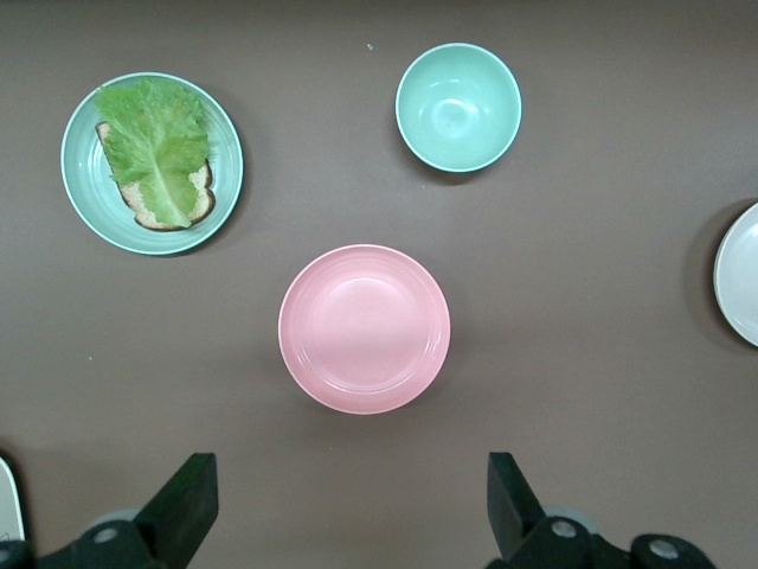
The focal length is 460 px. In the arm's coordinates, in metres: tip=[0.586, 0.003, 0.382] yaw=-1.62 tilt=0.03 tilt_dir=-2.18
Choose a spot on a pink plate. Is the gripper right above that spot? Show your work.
Pink plate: pixel (364, 319)
Spot straight below the gripper: (366, 308)
Gap right in the image ≈ -0.003 m
Gap up in the image ≈ -0.013 m
Image right, in the arm's axes = (cos(yaw), sin(yaw)) = (cos(-1.62), sin(-1.62)) = (-0.049, -0.999)
Image up, in the arm's axes = (-sin(yaw), cos(yaw)) = (0.999, -0.049)
Move = gap right * image right + gap up * image up = -0.003 * (-0.049, -0.999) + (-0.013) * (0.999, -0.049) = (-0.013, 0.004) m
Target = tip + move = (0.586, 0.003) + (-0.013, 0.004) = (0.573, 0.007) m
Length of the move = sqrt((-0.013)^2 + 0.004^2) = 0.014 m
Lined up (within 0.02 m)? 0.014 < 0.02, so yes
